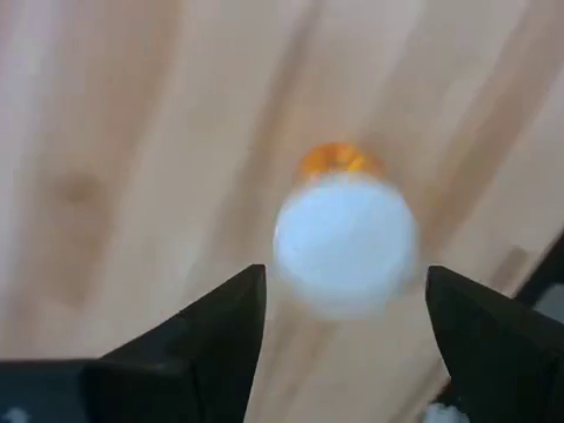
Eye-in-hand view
Estimate depth: the orange bottle at (346, 240). I need it in inches. 4.0
Pick the farther one: the point at (289, 263) or the point at (129, 161). point at (129, 161)
Distance from the orange bottle at (346, 240) to the point at (289, 263) (inches)? 0.7
How far from the camera would you say the point at (276, 64) is (inches)? 6.5
Estimate the camera's range to the point at (328, 138). I need it in inches. 7.1
